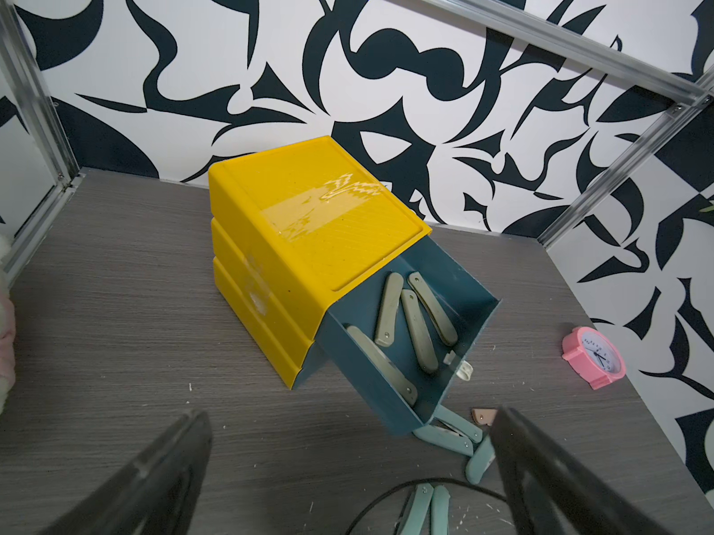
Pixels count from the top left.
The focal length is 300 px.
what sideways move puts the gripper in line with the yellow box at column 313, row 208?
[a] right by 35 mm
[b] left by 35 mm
[b]
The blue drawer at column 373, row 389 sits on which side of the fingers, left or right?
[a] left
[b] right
[b]
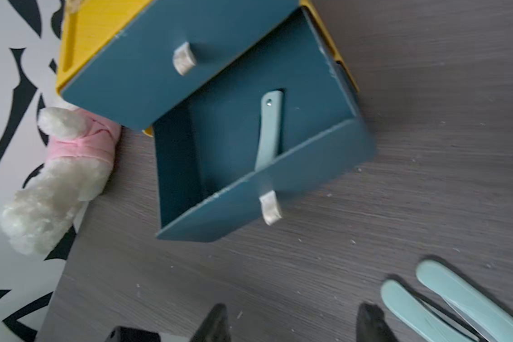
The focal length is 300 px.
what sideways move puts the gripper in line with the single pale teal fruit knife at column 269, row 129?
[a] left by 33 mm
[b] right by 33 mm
[a]
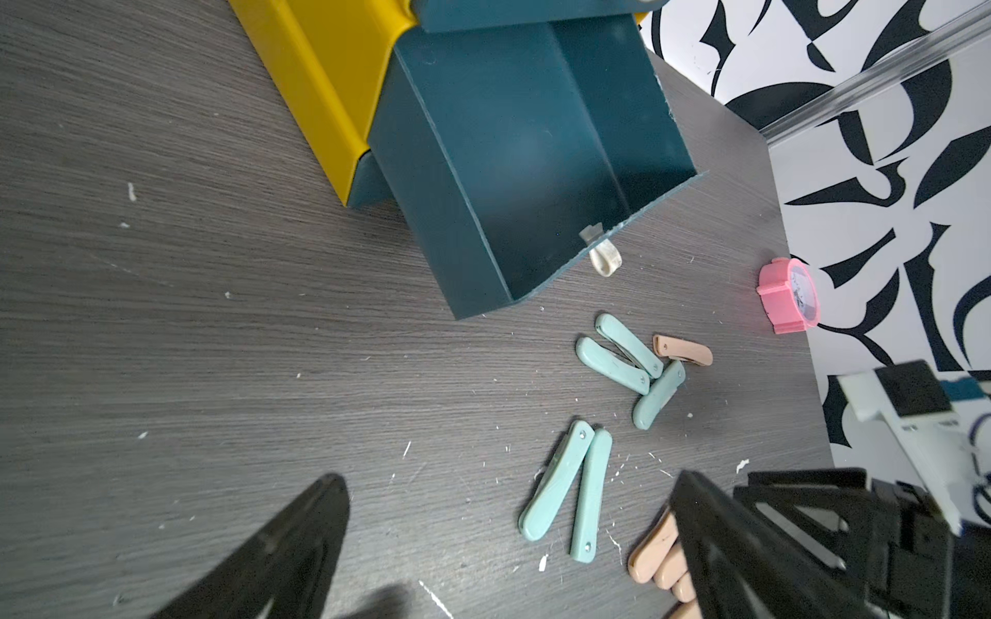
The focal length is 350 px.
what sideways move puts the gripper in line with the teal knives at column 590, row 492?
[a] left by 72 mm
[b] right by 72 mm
[b]
